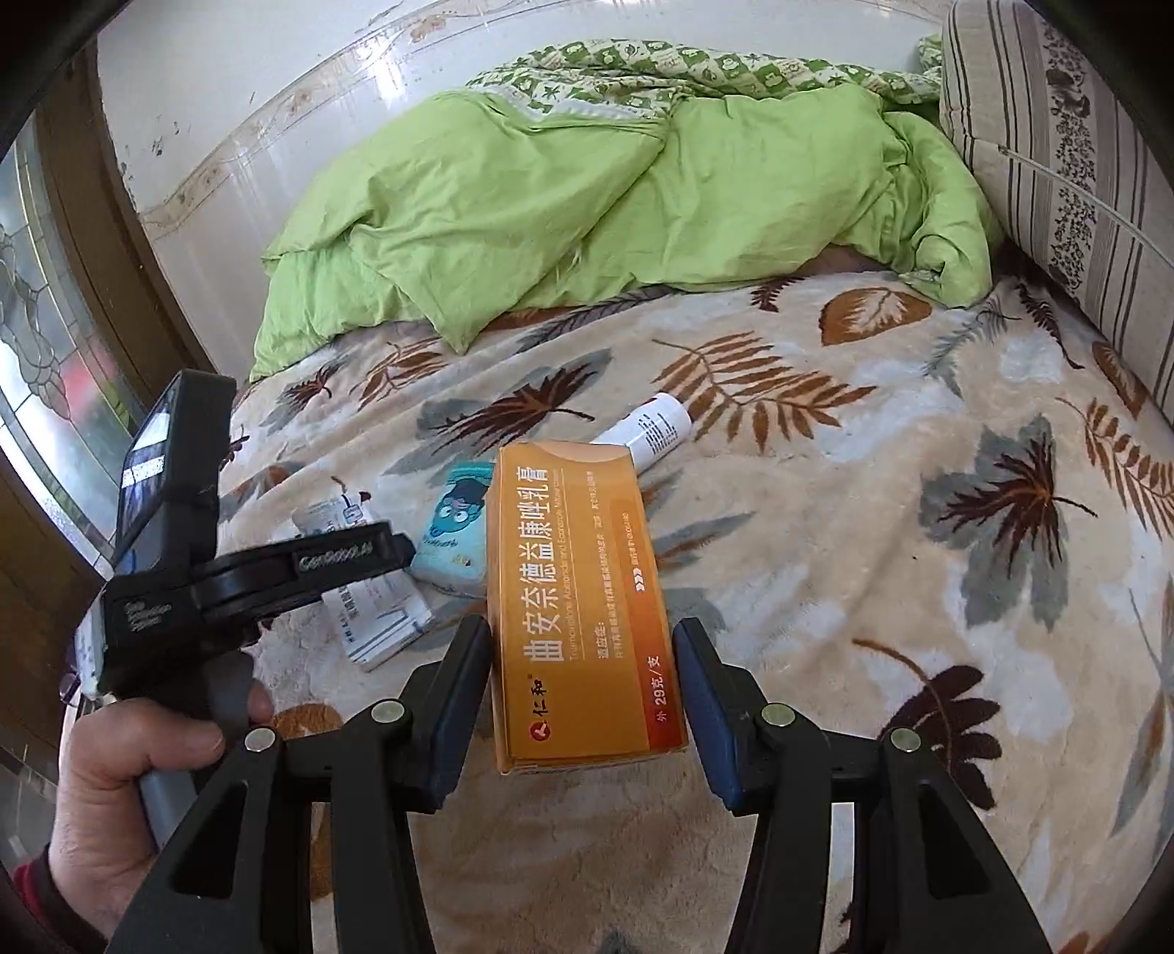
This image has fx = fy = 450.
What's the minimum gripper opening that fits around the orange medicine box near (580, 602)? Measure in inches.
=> 1.9 in
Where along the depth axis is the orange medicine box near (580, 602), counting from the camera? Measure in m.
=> 0.117 m
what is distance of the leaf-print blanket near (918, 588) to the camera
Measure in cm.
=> 15.6 cm
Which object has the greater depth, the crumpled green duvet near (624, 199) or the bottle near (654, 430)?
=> the crumpled green duvet
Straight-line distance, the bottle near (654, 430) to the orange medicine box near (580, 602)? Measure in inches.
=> 5.4 in
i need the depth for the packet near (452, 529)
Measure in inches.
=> 8.9 in
